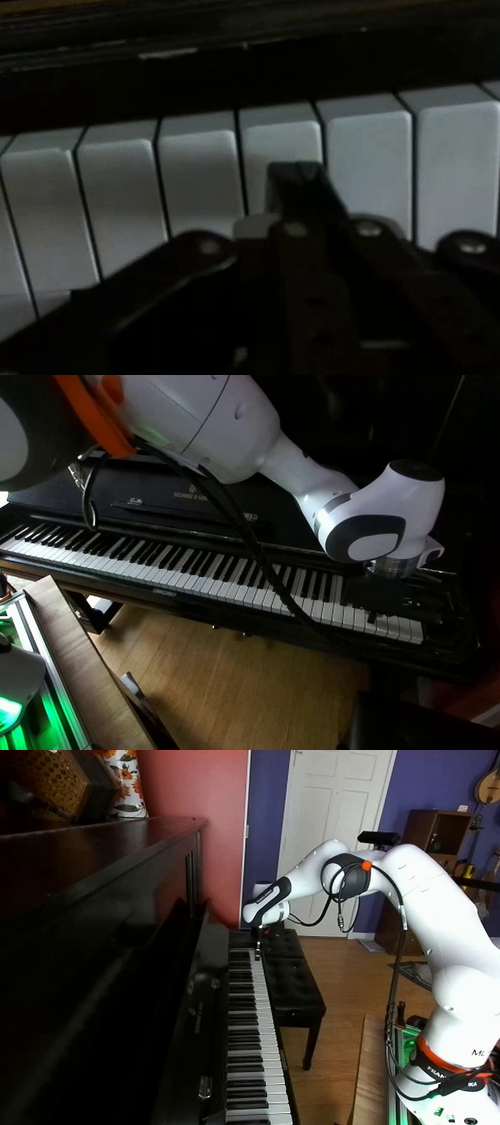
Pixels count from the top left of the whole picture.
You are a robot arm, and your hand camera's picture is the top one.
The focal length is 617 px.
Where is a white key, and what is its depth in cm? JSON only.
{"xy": [279, 142], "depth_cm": 16.9}
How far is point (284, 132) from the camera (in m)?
0.168
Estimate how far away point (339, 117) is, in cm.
16.7
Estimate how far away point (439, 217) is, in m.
0.175
